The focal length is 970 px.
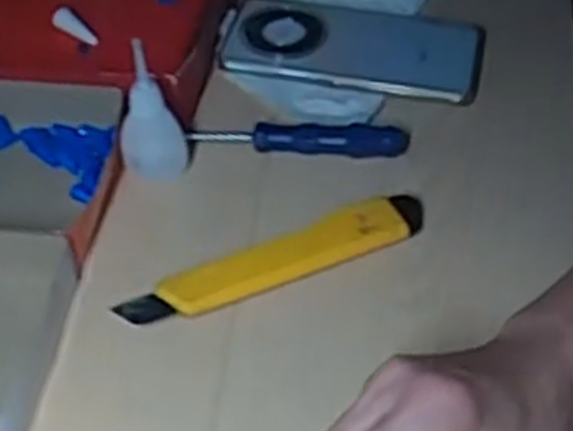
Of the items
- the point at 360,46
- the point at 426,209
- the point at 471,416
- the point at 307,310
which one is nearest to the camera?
the point at 471,416

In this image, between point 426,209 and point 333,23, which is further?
point 333,23

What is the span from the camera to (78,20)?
0.650 meters

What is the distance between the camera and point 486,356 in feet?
1.317

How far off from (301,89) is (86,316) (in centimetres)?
20.7

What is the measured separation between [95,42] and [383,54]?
191 mm

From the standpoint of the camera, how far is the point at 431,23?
2.151 feet

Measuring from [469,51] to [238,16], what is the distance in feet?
0.505

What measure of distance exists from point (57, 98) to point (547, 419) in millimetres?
333

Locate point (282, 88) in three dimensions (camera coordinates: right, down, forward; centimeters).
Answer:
(-0.2, -8.0, 60.8)

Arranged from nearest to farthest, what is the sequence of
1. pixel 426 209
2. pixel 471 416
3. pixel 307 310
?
pixel 471 416 → pixel 307 310 → pixel 426 209

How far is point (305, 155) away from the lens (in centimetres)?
56.7

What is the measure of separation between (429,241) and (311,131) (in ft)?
0.328

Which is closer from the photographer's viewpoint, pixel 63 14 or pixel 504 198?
pixel 504 198

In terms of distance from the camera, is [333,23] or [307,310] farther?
[333,23]

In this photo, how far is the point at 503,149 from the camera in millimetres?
602

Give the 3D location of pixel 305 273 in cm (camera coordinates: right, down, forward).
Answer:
(1.0, 3.0, 50.3)

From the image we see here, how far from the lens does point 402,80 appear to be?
61.0 cm

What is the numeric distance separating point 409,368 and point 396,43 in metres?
0.314

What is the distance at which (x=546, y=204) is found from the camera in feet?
1.871

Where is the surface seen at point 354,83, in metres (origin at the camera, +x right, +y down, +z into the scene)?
(0.043, -0.083, 0.608)

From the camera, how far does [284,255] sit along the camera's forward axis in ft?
1.655

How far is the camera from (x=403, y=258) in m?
0.513
